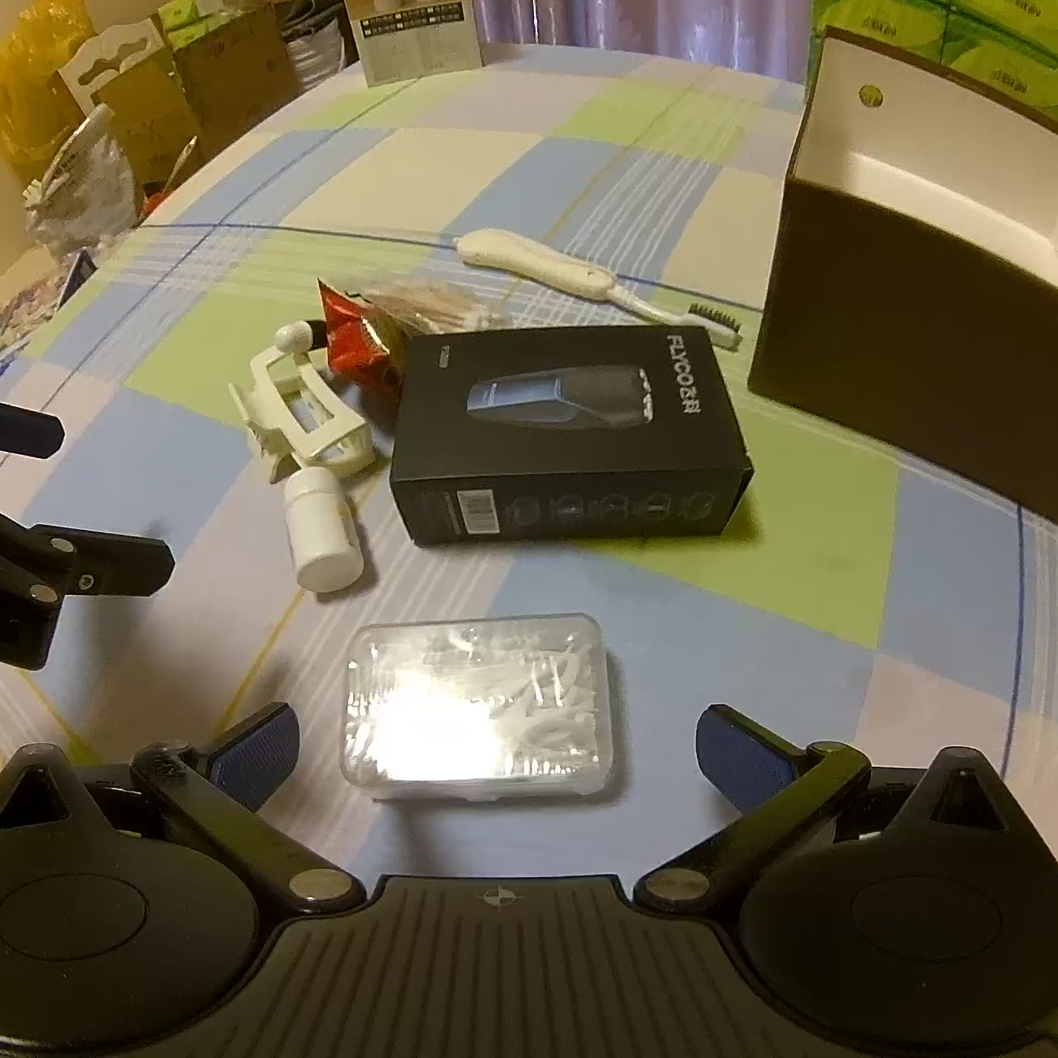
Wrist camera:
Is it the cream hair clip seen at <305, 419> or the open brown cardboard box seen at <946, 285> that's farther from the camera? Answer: cream hair clip
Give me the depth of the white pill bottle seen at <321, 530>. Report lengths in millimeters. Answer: 228
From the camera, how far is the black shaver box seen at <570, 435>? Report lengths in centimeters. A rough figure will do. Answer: 21
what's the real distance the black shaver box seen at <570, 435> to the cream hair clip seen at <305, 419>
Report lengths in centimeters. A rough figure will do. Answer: 13
